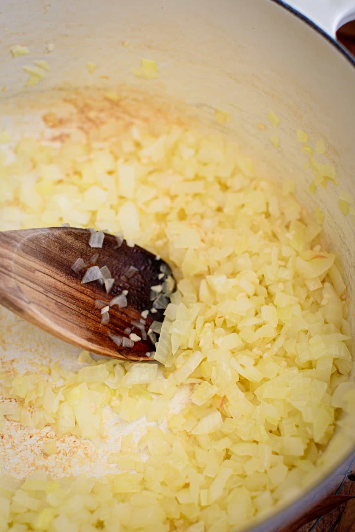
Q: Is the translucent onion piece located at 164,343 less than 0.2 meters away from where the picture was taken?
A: No
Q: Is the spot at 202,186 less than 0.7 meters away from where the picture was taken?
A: Yes
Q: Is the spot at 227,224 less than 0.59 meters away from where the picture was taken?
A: Yes
